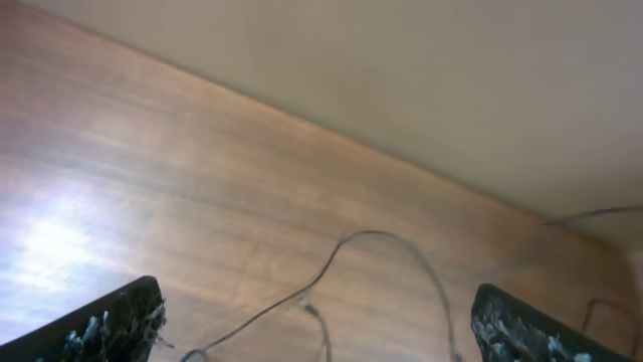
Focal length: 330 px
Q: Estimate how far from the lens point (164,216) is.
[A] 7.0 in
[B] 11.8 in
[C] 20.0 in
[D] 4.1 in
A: [C] 20.0 in
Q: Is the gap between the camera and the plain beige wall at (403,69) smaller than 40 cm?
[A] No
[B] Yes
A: [A] No
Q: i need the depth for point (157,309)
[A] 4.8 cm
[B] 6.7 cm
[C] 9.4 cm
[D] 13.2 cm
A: [C] 9.4 cm
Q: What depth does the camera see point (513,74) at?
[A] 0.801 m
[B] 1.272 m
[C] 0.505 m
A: [C] 0.505 m
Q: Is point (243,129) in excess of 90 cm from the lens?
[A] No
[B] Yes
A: [A] No
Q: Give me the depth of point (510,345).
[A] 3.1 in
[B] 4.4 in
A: [A] 3.1 in
